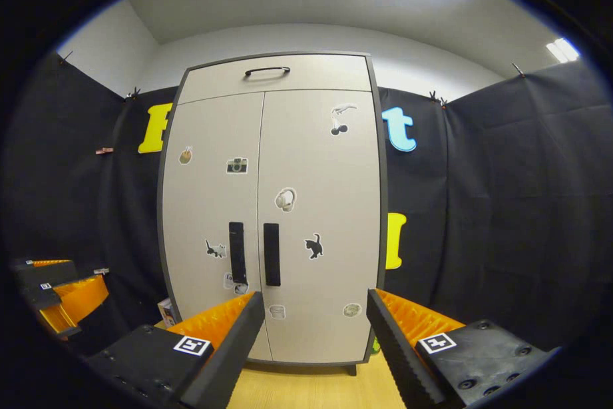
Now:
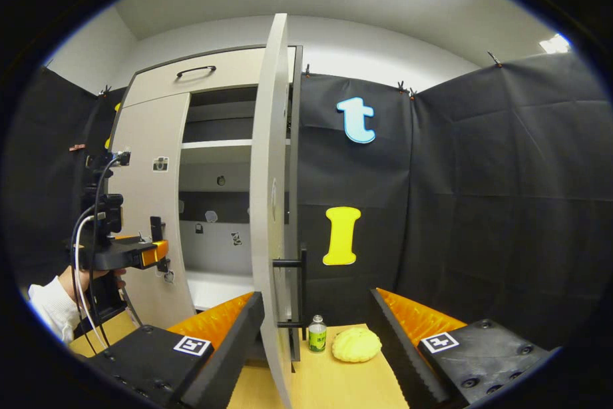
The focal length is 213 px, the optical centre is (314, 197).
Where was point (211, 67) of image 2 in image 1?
[285, 68]
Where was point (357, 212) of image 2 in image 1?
[402, 218]
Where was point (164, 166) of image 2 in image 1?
[241, 167]
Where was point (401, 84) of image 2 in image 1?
[432, 94]
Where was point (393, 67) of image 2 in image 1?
[423, 77]
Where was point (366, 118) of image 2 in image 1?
[407, 127]
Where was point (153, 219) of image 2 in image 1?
[233, 225]
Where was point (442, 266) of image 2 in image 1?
[480, 265]
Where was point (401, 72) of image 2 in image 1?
[430, 81]
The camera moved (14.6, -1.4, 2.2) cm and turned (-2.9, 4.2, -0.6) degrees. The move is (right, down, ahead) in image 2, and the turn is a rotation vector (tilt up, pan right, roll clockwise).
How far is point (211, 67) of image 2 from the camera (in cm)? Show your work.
Same point in image 1: (285, 68)
Lens distortion: too large to triangulate
Depth ≈ 36.8 cm
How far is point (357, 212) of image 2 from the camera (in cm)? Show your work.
Same point in image 1: (402, 218)
Lens distortion: too large to triangulate
Depth ≈ 90.7 cm
